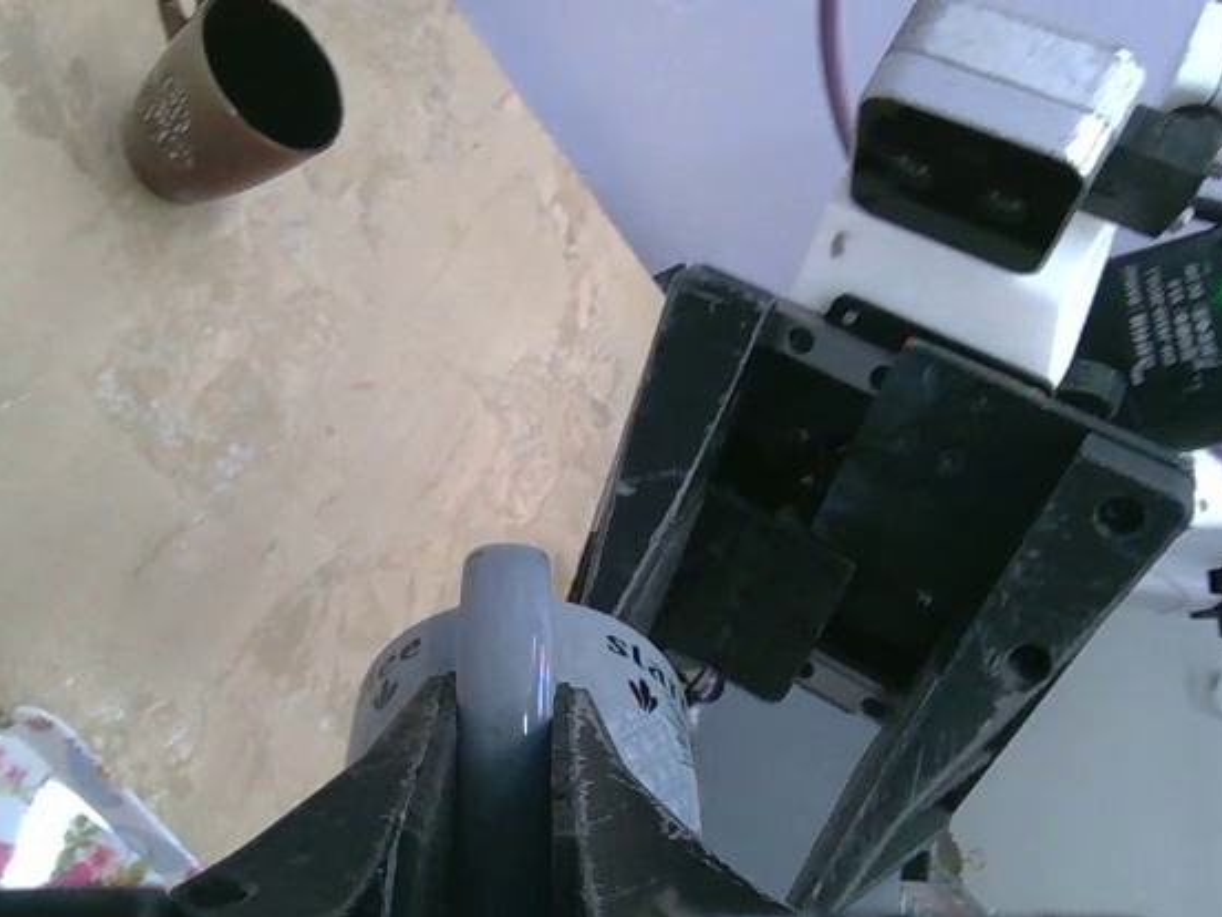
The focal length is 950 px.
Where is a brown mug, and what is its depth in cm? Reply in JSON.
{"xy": [249, 138], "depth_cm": 36.6}
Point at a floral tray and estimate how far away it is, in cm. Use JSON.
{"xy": [7, 818], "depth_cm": 33.4}
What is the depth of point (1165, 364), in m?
0.23
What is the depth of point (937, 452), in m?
0.20
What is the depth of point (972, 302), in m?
0.20
